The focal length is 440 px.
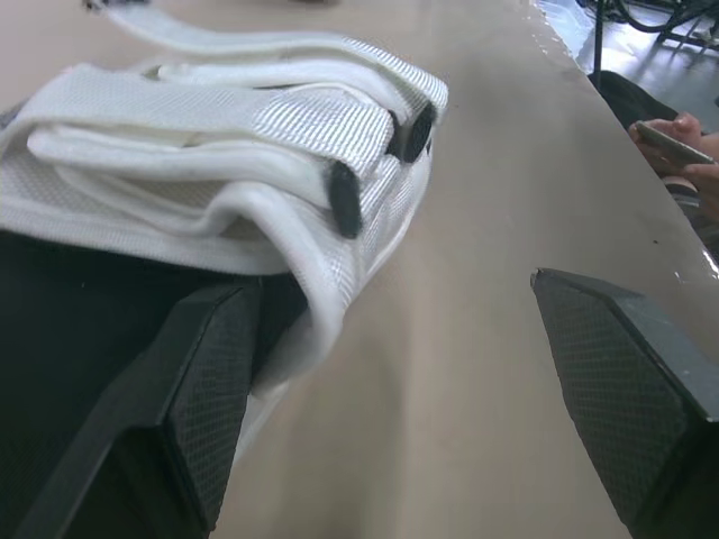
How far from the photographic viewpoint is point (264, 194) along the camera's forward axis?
78 millimetres

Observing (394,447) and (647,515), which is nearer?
(647,515)

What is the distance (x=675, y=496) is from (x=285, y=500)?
0.080 meters

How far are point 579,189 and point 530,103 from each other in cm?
9.3

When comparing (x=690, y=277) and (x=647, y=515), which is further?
(x=690, y=277)

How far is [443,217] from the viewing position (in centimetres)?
19.1

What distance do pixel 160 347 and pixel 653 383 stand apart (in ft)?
0.239

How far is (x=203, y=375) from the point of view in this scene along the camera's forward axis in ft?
0.219

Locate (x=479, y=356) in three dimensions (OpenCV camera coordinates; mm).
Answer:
(38, 30, 145)

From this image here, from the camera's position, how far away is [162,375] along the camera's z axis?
2.43 inches

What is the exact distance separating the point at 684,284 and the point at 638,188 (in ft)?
0.244

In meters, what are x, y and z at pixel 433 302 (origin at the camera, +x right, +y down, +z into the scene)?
(0.025, 0.013, 0.157)

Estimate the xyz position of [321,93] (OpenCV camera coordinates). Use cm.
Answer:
(-0.9, -3.9, 10.0)

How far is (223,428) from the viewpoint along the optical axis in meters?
0.073

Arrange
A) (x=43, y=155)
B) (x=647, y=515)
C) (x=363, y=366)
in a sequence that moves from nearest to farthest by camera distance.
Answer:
(x=647, y=515), (x=43, y=155), (x=363, y=366)

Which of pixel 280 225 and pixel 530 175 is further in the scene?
pixel 530 175

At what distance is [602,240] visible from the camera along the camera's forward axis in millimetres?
204

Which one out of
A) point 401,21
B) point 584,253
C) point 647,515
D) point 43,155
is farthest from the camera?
point 401,21

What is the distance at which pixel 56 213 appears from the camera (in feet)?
0.319

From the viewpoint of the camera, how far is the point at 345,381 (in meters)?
0.130

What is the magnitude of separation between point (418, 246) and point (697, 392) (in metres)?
0.122

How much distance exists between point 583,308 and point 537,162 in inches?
7.11

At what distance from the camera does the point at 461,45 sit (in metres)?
0.344
